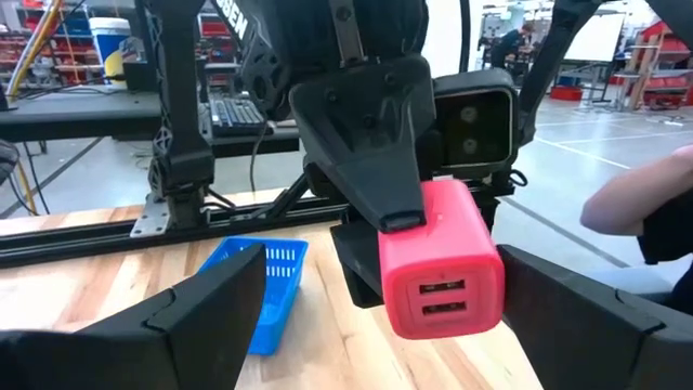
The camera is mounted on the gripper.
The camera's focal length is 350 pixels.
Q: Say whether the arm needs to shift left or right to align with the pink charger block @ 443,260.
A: Right.
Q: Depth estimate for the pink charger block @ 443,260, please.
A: 8.9 centimetres.
